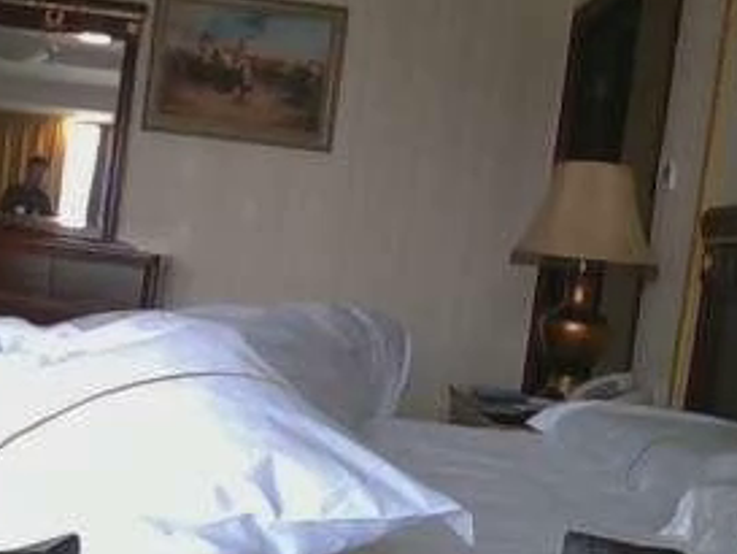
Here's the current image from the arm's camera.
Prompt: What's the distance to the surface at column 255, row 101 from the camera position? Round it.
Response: 4.2 m

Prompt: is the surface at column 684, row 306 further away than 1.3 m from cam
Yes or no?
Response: Yes

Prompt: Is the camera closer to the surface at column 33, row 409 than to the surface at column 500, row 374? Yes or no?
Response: Yes

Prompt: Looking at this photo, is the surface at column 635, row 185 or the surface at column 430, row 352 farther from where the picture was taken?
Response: The surface at column 430, row 352

